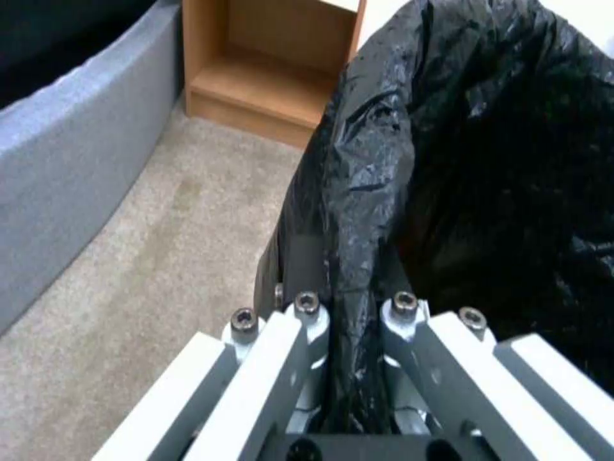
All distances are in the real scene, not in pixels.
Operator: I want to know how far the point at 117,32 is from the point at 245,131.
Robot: Roughly 32.8 cm
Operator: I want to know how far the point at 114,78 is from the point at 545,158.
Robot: Roughly 57.8 cm
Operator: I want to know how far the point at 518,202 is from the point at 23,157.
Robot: Roughly 51.1 cm
